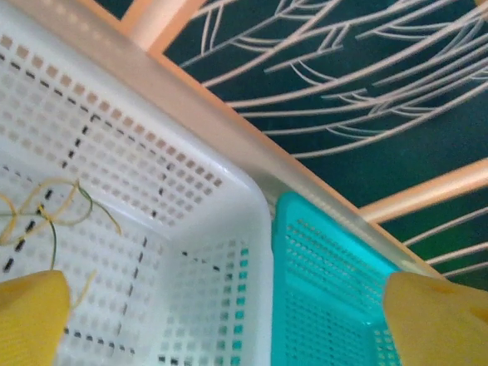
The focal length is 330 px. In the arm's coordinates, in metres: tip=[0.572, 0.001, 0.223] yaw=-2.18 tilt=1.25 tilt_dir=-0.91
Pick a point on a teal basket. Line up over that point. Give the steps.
Teal basket: pixel (330, 274)
Going straight down, the gripper lands at: (15, 364)
Error right in the picture ≈ 0.328 m
Error up in the picture ≈ 0.130 m
Picture right, in the arm's axes = (cos(yaw), sin(yaw)) = (cos(-2.18), sin(-2.18)) = (-0.572, -0.820)
Picture up, in the arm's axes = (-sin(yaw), cos(yaw)) = (0.820, -0.572)
Move = error right × picture right + error up × picture up = 0.328 × (-0.572, -0.820) + 0.130 × (0.820, -0.572) = (-0.081, -0.343) m
New position = tip + move = (0.572, 0.001) + (-0.081, -0.343) = (0.491, -0.342) m
Distance to move = √((-0.081)² + (-0.343)²) = 0.352 m
Lined up before the move (within 0.02 m)? 0.352 ≥ 0.02, so no
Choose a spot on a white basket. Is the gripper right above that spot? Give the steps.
White basket: pixel (180, 294)
Going straight down, the gripper lands at: (15, 364)
Error right in the picture ≈ 0.107 m
Error up in the picture ≈ 0.063 m
Picture right, in the arm's axes = (cos(yaw), sin(yaw)) = (cos(-2.18), sin(-2.18)) = (-0.572, -0.820)
Picture up, in the arm's axes = (-sin(yaw), cos(yaw)) = (0.820, -0.572)
Move = error right × picture right + error up × picture up = 0.107 × (-0.572, -0.820) + 0.063 × (0.820, -0.572) = (-0.010, -0.124) m
New position = tip + move = (0.572, 0.001) + (-0.010, -0.124) = (0.562, -0.123) m
Distance to move = √((-0.010)² + (-0.124)²) = 0.124 m
Lined up (within 0.02 m)? 0.124 ≥ 0.02, so no
